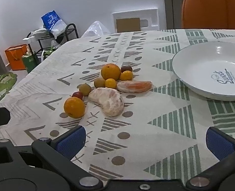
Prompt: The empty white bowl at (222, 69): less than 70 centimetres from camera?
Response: Yes.

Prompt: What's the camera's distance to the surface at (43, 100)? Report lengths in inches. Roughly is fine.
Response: 16 inches, roughly.

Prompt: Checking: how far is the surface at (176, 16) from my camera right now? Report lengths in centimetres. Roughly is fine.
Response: Looks like 165 centimetres.

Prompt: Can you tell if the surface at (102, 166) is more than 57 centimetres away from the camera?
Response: No.

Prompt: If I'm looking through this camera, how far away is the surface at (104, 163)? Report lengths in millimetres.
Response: Depth: 253 millimetres.

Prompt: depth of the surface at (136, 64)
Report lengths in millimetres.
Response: It's 448 millimetres away.

